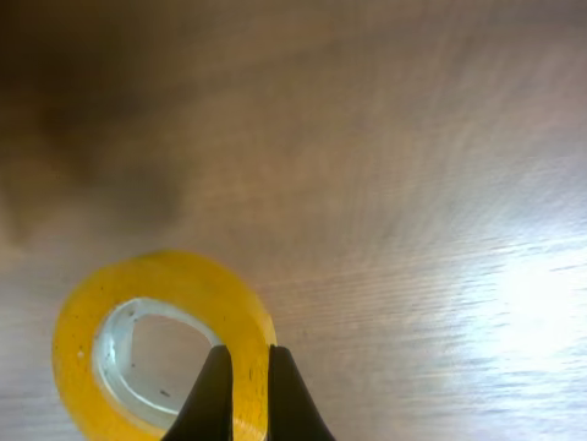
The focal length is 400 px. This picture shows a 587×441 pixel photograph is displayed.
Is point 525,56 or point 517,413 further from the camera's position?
point 517,413

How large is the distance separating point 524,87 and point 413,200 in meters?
0.05

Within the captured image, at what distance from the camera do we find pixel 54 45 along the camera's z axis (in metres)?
0.14

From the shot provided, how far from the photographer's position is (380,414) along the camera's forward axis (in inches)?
7.38

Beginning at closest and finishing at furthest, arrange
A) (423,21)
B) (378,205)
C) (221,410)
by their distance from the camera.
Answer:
(221,410) → (423,21) → (378,205)

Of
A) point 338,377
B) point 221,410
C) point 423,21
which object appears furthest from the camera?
point 338,377

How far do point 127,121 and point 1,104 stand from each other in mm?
55

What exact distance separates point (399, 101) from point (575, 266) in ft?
0.30

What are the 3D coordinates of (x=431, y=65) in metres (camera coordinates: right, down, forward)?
(0.047, -0.053, 0.141)

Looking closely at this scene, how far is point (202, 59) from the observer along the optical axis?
14.3 cm

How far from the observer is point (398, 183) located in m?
0.15

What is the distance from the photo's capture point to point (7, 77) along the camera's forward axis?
0.484 ft

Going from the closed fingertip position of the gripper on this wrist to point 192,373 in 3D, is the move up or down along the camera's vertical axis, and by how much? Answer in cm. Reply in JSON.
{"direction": "down", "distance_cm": 3.8}

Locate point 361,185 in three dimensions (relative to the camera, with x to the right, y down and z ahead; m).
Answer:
(0.025, -0.013, 0.155)

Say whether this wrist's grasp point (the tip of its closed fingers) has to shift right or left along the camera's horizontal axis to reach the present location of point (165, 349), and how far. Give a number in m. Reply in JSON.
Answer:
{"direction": "left", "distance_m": 0.050}

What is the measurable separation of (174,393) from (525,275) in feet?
0.54

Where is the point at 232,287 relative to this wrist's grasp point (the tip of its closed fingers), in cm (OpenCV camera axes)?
(-1.5, -0.7, 6.9)

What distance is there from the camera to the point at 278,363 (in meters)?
0.08

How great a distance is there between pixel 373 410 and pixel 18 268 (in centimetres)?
17.9

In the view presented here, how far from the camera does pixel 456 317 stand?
17.0 cm

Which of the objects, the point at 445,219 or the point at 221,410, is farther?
the point at 445,219

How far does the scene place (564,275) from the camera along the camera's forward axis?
162mm

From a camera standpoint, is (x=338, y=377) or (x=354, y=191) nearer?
(x=354, y=191)

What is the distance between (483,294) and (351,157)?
0.253ft

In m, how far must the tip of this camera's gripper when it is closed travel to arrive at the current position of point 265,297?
0.08

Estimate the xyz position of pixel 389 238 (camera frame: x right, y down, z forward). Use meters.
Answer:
(0.037, 0.007, 0.161)

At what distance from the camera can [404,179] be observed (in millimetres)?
154
